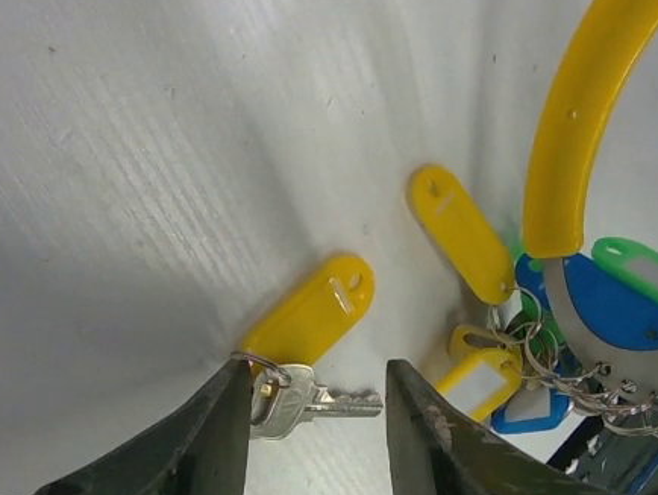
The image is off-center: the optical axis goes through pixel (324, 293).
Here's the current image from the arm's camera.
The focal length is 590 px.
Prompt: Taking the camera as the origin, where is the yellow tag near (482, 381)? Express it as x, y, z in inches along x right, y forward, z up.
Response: (2.0, 7.4, -1.1)

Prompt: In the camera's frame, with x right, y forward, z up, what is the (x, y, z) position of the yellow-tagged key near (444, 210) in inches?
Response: (1.4, 7.0, 1.0)

